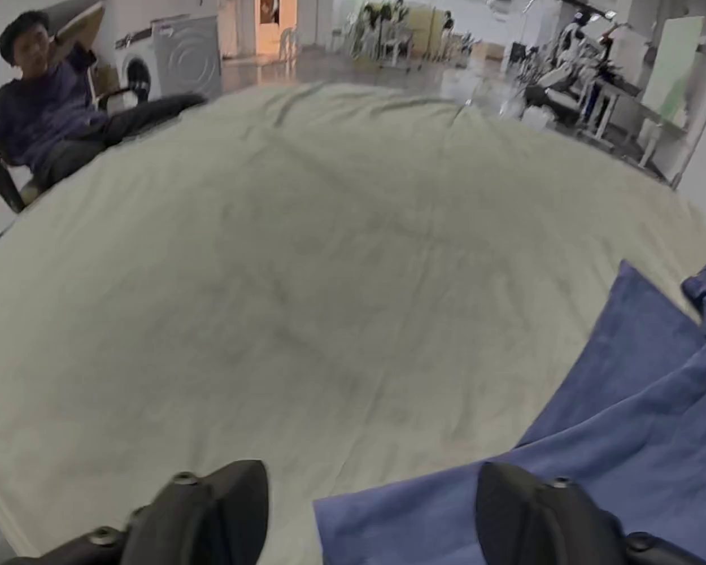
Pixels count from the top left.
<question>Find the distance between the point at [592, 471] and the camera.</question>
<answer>~5.6 inches</answer>
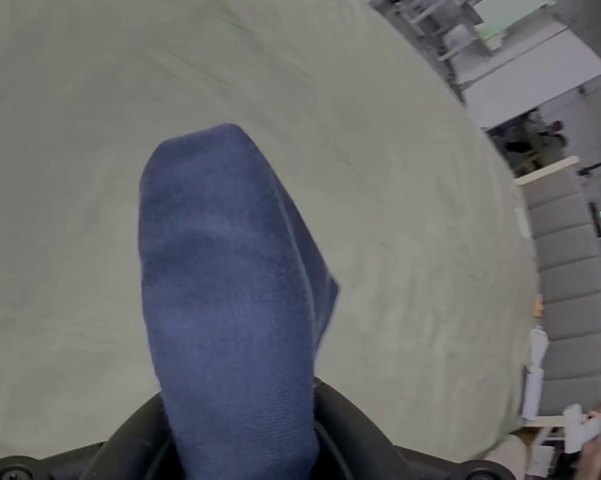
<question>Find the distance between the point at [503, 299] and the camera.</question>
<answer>~26.3 inches</answer>
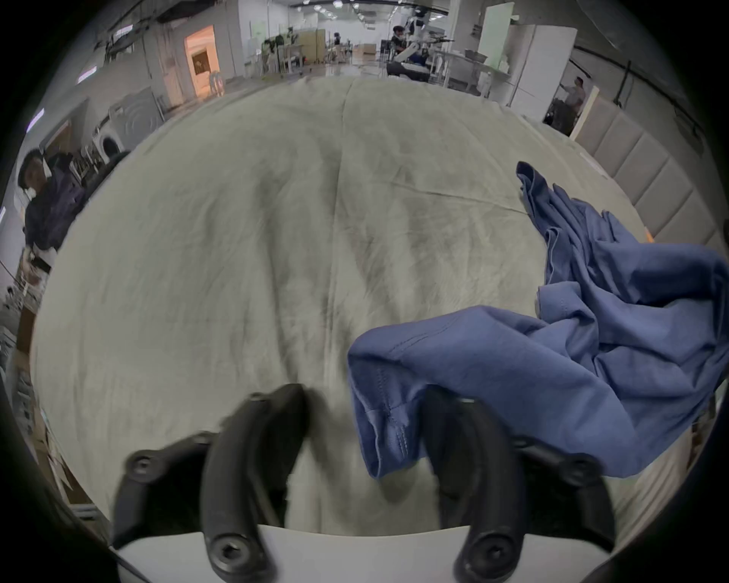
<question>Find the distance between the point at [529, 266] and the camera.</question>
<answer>~6.5 inches</answer>
